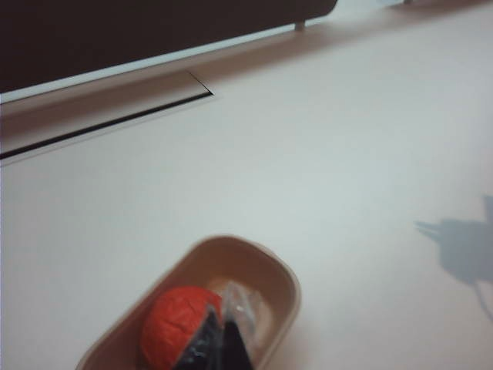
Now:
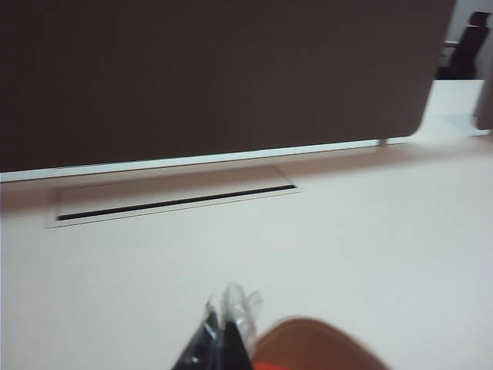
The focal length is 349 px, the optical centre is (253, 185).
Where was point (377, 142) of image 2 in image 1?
[295, 26]
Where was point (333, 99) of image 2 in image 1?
out of view
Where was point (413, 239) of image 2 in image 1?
[323, 135]
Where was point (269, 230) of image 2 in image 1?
[188, 148]
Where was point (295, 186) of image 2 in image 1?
[212, 93]
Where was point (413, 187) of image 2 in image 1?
[327, 77]
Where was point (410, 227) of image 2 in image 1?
[322, 122]
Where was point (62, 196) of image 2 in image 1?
out of view
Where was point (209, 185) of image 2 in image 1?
[119, 103]
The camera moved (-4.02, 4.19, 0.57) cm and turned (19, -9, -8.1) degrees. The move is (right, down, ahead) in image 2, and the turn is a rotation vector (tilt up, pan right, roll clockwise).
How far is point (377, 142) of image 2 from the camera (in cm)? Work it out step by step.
Same point in image 1: (295, 26)
Lens distortion: small
With the camera's turn undone = (295, 26) rotated by (-19, 9, 8.1) degrees = (360, 159)
Shift in x = 360 - 377 = -17 px
Pixels from centre = 360 - 253 = 107 px
Depth = (focal length * move right - pixels from centre * move ahead) / shift = (349 * (-4.02) - 107 * 0.57) / (-17) = (-1402.98 - 60.99) / (-17) = -1463.97 / (-17) = 86.1 cm
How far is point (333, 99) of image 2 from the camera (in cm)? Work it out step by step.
Same point in image 1: out of view, so can't triangulate
Estimated depth ≈ 71.6 cm
